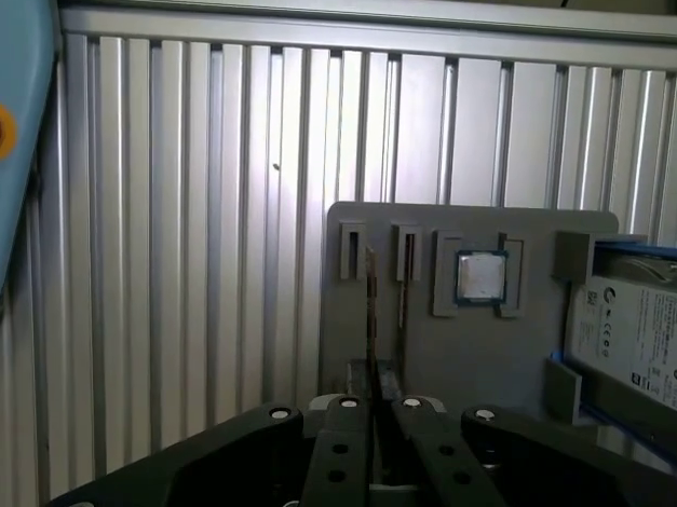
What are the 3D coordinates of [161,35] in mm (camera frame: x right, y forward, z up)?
(-117, 281, 145)

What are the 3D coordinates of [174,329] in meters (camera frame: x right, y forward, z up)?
(-0.116, 0.300, -0.054)

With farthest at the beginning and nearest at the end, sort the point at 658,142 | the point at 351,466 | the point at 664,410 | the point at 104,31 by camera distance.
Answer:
the point at 658,142 → the point at 104,31 → the point at 664,410 → the point at 351,466

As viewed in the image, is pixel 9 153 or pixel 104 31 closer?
pixel 9 153

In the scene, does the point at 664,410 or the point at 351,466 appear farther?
the point at 664,410

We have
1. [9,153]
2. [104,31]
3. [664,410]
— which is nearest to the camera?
[664,410]

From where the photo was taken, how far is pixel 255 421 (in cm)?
10.4

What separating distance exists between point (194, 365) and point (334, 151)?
0.180 meters

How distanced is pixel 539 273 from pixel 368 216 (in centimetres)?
12.7

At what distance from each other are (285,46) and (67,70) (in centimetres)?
14.5

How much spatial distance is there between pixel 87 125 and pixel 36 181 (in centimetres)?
5.2

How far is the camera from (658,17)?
0.943 ft

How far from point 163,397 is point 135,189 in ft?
0.487

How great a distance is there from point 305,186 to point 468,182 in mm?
113

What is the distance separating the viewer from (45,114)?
0.920 feet

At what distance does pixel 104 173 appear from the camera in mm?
287

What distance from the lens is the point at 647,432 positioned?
0.736 feet

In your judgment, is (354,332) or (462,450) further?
(354,332)

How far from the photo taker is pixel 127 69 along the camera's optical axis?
0.282 m

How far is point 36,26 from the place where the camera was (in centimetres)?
24.8

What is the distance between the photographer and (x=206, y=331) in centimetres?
30.1

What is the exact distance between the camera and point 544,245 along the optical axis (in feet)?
0.964

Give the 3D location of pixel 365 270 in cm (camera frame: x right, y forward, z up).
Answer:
(1.8, 28.9, -1.1)
